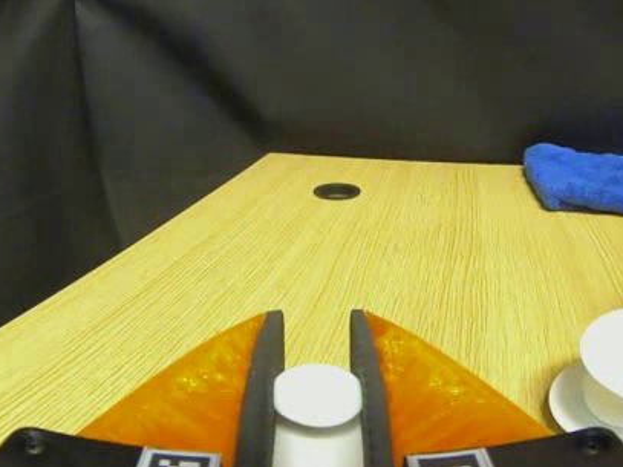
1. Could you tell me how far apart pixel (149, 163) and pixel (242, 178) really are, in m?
0.174 m
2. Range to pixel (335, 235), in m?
0.458 m
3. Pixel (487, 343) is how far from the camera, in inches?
11.5 in
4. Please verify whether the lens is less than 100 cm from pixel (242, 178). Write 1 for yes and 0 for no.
1
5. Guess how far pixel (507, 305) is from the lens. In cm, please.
33.3 cm
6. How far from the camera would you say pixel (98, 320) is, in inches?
11.8 in
